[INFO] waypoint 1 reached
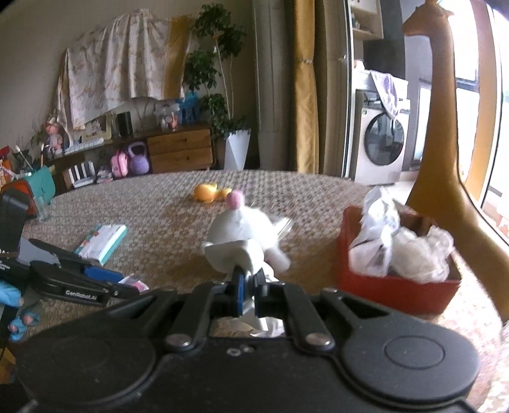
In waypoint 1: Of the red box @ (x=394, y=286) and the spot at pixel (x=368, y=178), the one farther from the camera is the spot at pixel (x=368, y=178).
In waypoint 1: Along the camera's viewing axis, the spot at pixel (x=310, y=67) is 1.38 metres out.
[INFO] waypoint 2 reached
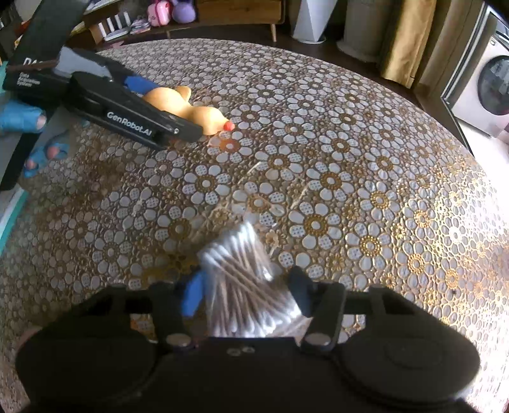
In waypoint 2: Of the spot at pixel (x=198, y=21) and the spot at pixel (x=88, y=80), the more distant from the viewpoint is the spot at pixel (x=198, y=21).
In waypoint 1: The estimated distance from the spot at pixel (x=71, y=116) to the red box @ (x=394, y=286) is 2.30 metres.
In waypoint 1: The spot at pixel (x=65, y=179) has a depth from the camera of 1.58 metres.
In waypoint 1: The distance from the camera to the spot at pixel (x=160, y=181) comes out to 0.71 metres.
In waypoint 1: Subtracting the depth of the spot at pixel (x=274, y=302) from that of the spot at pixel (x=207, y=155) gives 1.69 metres.
